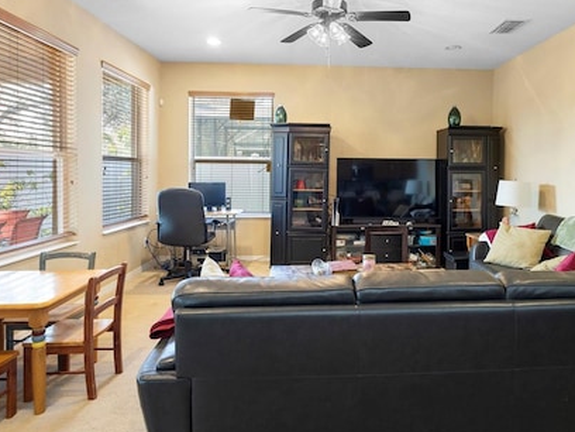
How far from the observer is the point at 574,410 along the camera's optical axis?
1.62m

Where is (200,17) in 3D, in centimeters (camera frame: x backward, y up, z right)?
(-408, 189, -81)

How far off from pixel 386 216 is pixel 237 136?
2.37 meters

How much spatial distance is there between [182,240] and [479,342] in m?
3.90

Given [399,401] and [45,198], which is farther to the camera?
[45,198]

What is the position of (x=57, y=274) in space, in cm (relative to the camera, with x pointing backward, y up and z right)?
(-299, -36, -145)

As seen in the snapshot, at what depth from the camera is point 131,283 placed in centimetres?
515

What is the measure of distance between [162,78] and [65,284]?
3.98 metres

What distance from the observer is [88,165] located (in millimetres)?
4327

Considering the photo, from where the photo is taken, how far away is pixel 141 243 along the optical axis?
219 inches

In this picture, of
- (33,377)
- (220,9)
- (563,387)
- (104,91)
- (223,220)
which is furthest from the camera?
(223,220)

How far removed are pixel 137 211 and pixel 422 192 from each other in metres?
3.66

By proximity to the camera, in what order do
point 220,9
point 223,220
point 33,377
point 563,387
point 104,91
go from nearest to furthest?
point 563,387 → point 33,377 → point 220,9 → point 104,91 → point 223,220

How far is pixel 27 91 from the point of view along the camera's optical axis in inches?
139

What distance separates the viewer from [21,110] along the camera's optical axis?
349 centimetres

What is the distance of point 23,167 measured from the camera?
11.7 feet

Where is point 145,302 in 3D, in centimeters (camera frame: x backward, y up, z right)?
(-447, -83, -136)

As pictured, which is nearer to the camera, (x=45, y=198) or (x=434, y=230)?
(x=45, y=198)

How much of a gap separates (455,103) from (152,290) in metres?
4.55

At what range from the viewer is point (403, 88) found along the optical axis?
5703mm

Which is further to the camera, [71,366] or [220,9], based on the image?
[220,9]

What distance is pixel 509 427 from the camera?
165cm

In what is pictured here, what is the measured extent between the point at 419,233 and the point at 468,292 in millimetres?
4010
